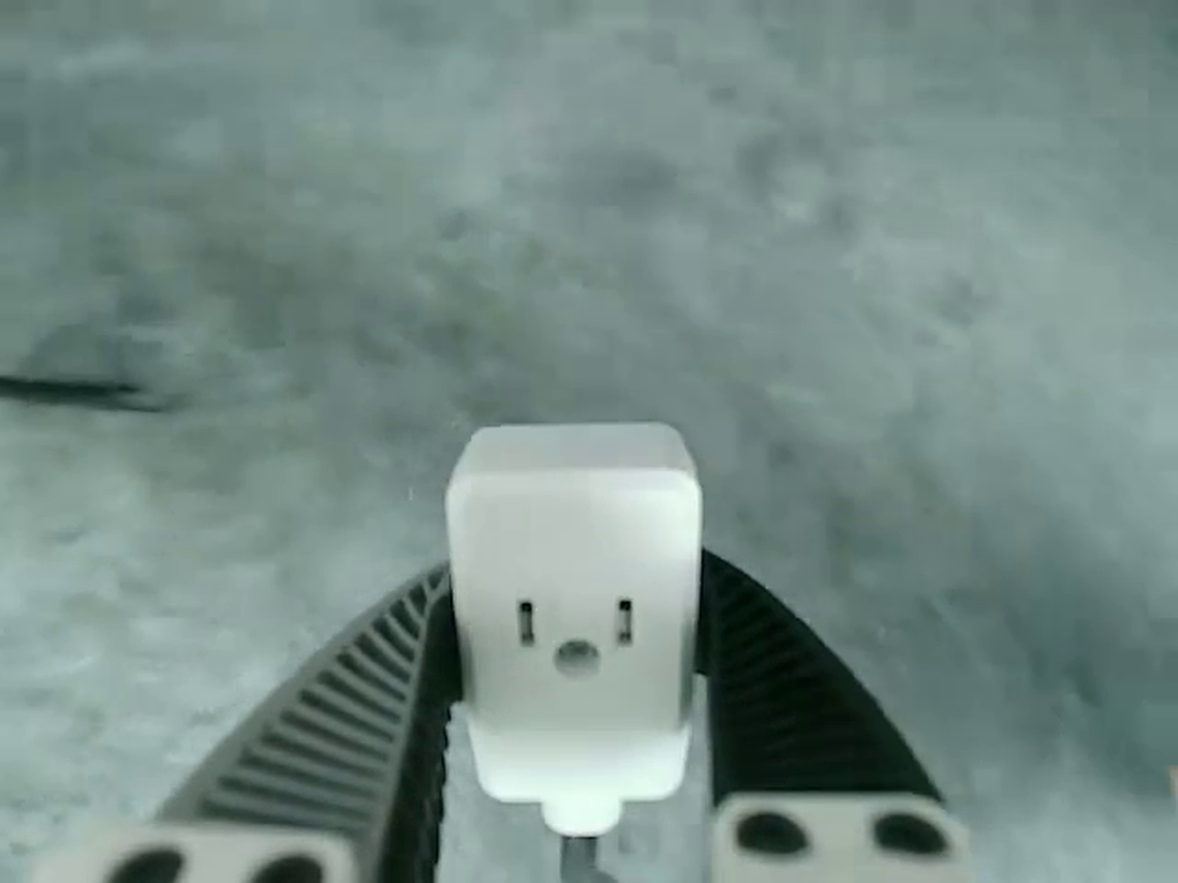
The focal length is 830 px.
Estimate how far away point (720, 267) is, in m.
0.139
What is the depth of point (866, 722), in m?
0.087
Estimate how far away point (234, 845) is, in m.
0.072
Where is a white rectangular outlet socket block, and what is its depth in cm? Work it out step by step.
Pixel: (575, 523)
Opposite edges: (459, 630), (694, 630)
Size in pixels = 694 - 459 = 235 px
Real size ≈ 3.1 cm
Distance = focal length × real size / size in pixels = 830 × 3.1 / 235 = 10.9 cm
